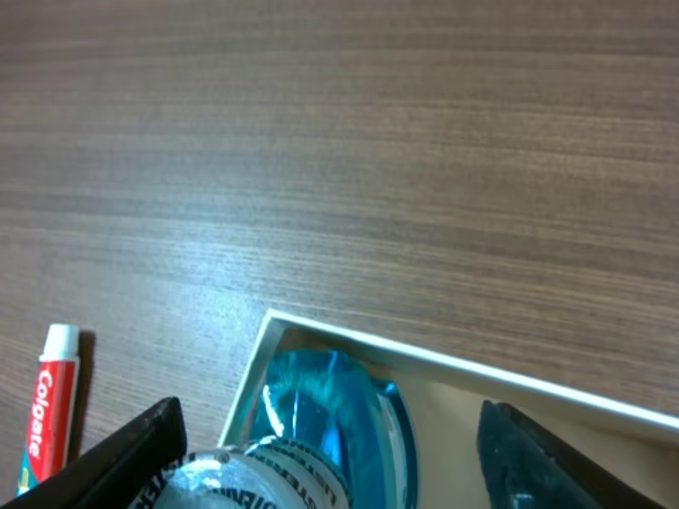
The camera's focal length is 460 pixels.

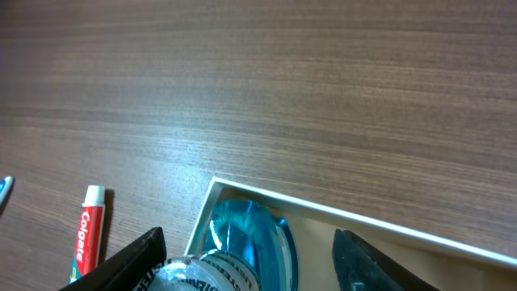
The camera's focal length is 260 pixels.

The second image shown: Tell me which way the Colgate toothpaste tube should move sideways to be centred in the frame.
right

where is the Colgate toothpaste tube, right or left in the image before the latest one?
left

